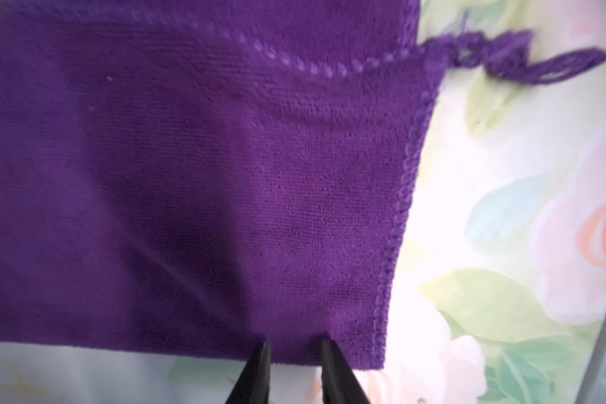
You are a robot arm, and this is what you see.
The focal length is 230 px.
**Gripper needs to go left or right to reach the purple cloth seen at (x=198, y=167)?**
For the purple cloth seen at (x=198, y=167), it's left.

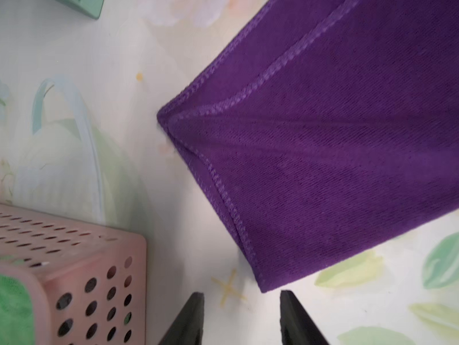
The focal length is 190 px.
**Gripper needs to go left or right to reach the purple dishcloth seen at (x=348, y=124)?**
For the purple dishcloth seen at (x=348, y=124), it's right.

